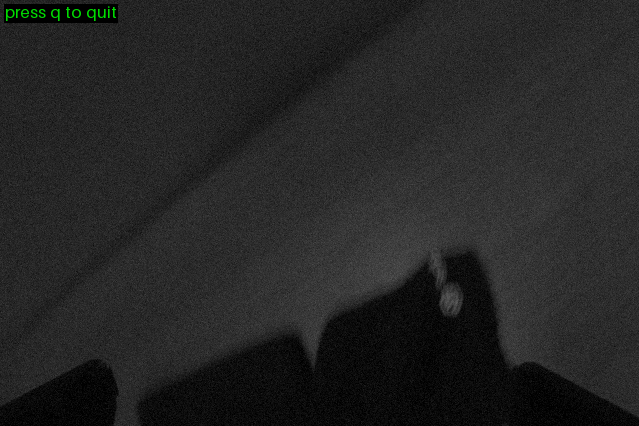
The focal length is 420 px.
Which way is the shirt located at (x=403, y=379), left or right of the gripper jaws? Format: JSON {"estimate": "right"}
